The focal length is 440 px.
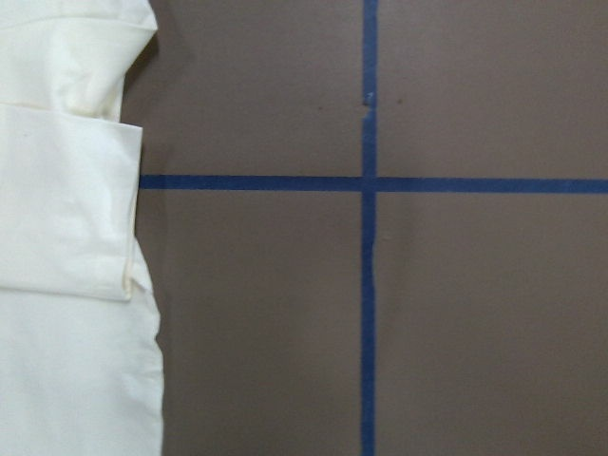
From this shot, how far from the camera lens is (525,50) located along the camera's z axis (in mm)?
300

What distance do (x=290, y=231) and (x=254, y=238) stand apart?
0.083 feet

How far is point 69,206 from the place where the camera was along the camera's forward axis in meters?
0.299

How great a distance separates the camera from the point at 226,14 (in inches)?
11.94

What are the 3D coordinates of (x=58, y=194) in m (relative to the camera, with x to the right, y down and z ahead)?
(-0.168, -0.022, 0.299)

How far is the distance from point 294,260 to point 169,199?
0.096m

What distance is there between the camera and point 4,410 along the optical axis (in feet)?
0.980

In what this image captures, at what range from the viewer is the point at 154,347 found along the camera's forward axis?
0.297m

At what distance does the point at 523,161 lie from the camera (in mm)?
300

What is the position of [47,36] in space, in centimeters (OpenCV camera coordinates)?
(-18.0, -13.2, 30.4)

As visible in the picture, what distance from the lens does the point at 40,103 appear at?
0.990ft

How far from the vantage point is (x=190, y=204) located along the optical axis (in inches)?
11.91

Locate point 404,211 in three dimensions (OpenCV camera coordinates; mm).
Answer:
(68, -10, 301)

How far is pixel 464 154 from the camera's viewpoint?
301 mm

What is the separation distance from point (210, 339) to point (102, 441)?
100 millimetres

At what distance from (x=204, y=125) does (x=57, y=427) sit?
23.0cm

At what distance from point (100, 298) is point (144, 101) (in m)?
0.139

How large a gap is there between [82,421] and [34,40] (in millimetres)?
265
